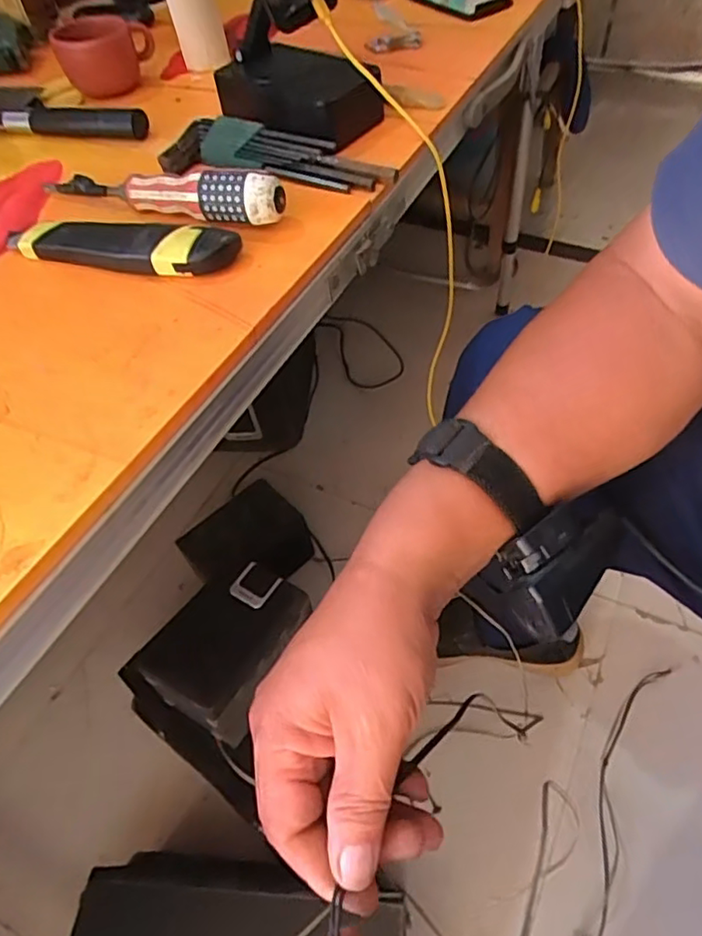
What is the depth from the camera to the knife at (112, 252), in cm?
38.2
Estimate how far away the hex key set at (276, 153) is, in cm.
44.4
